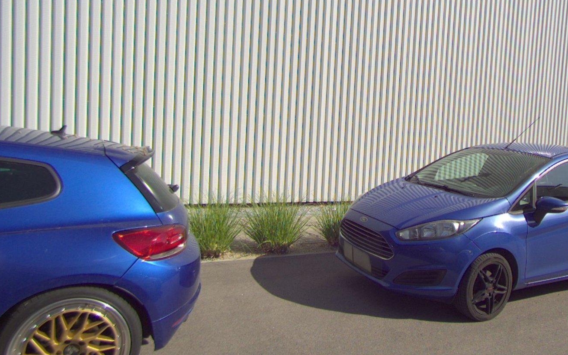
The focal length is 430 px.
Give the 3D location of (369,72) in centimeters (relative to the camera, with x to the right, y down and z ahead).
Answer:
(167, -198, 812)

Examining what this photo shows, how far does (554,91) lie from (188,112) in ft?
29.9

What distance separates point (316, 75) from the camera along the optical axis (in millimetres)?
7729

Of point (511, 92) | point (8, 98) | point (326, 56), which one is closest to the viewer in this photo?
point (8, 98)

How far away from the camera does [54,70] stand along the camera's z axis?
6.29 metres

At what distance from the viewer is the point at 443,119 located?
8.92m

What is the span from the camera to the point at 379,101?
27.2 ft

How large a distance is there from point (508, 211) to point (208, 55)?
5.17m

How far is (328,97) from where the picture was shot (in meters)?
7.83

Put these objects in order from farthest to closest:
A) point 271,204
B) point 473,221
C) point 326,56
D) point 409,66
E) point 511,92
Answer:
point 511,92 > point 409,66 > point 326,56 > point 271,204 > point 473,221

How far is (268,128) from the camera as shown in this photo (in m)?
7.53

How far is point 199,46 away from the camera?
22.8 ft

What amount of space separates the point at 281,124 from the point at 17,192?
5.61 m

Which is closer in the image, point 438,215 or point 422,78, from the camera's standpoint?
point 438,215

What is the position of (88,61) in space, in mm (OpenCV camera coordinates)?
(-2780, -1606, 6419)

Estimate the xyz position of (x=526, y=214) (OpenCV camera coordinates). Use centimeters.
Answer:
(216, 32, 359)

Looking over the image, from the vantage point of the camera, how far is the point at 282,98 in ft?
24.8

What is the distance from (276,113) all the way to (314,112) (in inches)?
29.1

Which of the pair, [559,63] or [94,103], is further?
[559,63]

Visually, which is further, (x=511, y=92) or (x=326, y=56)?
(x=511, y=92)

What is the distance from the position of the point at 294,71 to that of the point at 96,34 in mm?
3112

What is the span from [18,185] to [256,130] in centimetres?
535

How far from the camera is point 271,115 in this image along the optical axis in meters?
7.52
